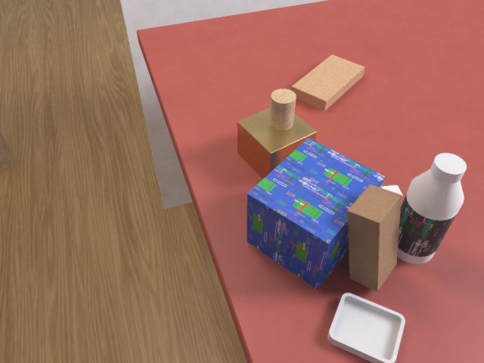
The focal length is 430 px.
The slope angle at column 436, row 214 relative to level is 89°.
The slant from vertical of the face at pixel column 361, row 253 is 0°.
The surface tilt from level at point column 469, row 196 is 0°.
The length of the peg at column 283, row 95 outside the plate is 45 millimeters.
